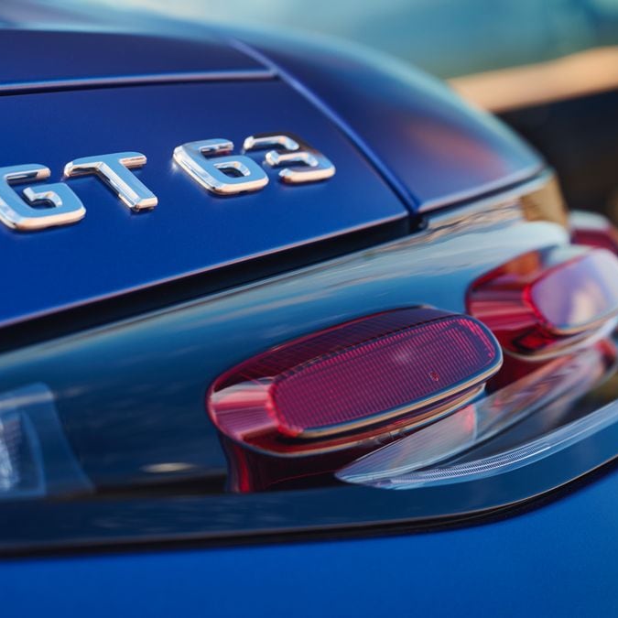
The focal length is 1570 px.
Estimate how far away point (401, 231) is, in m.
0.678
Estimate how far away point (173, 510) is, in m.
0.542
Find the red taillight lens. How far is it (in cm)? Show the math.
Location: (354, 381)
Edge pixels: (213, 418), (497, 345)
Size in the image = √((497 - 213)² + (418 - 345)²) = 293 px
True size ≈ 11.0 cm
Depth = focal length · true size / size in the image = 1570 · 11.0 / 293 = 58.9 cm
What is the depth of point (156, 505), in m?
0.540
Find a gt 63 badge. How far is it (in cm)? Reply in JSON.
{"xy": [131, 189], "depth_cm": 60.4}
